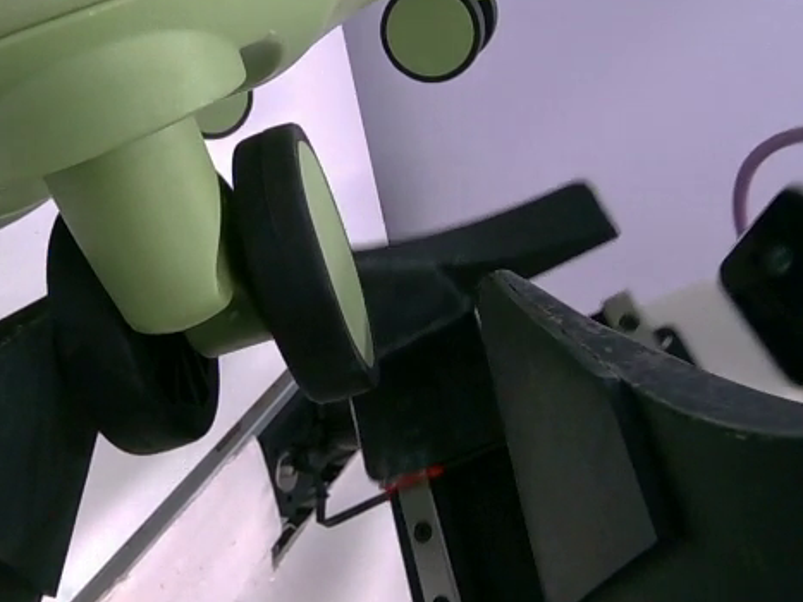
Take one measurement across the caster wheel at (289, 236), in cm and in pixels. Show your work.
Physical span ≈ 4.8 cm
Endpoints: (256, 135), (343, 398)
Apparent span = √((343 − 256)² + (398 − 135)²) = 277 px
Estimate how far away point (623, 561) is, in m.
0.081
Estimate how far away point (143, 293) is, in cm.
10.0
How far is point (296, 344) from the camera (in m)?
0.111
